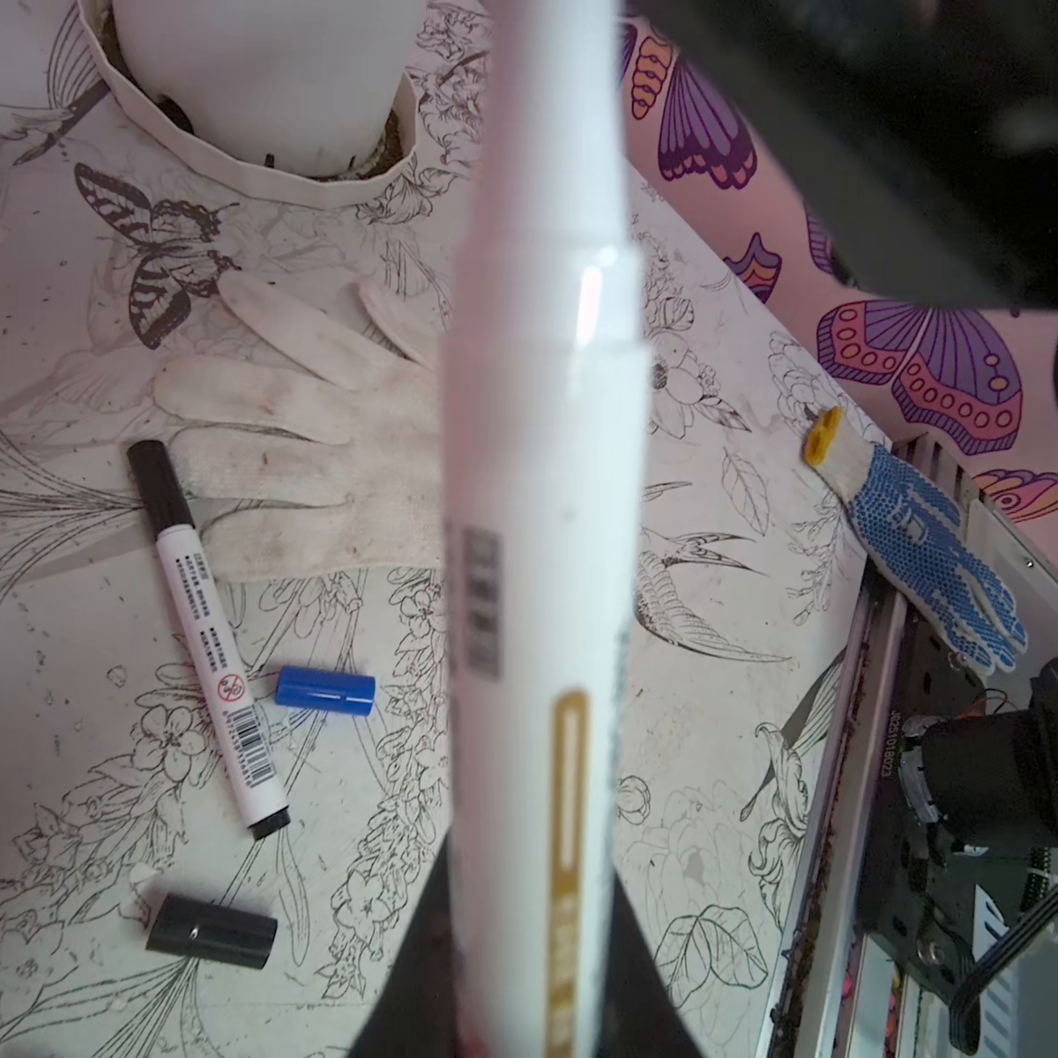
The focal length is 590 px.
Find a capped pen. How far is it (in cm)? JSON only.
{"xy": [206, 642], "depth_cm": 20.3}
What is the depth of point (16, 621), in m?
0.191
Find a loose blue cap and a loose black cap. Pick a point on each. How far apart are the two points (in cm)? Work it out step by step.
Loose blue cap: at (323, 690), depth: about 21.6 cm
Loose black cap: at (211, 931), depth: about 17.6 cm
Difference in the image plane: about 5.9 cm
Depth difference = 21.6 - 17.6 = 4.0 cm
Distance = sqrt(difference in the image plane^2 + depth difference^2) = sqrt(5.9^2 + 4.0^2) = 7.1 cm
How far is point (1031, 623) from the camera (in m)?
0.478
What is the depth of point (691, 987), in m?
0.249
